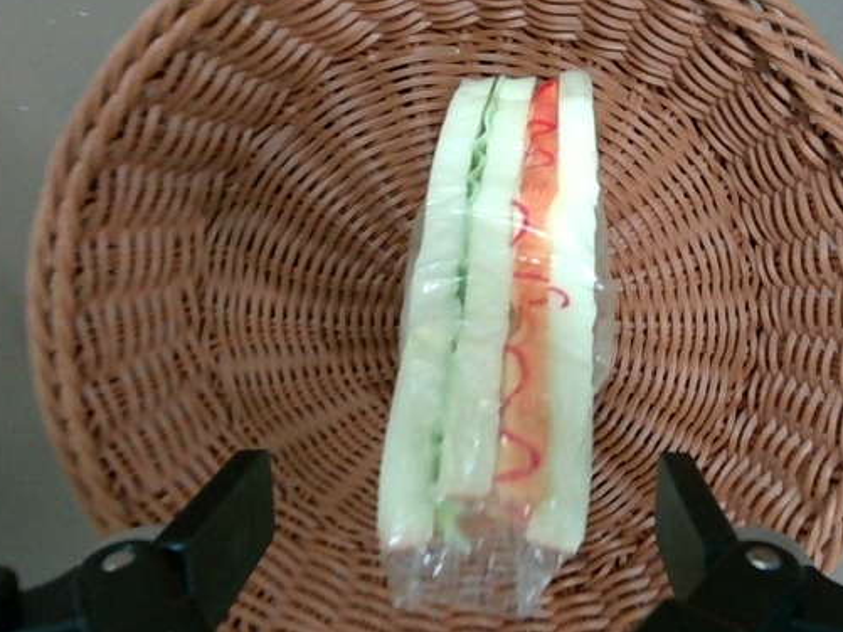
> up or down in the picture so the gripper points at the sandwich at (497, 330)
up
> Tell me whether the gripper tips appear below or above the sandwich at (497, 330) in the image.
below
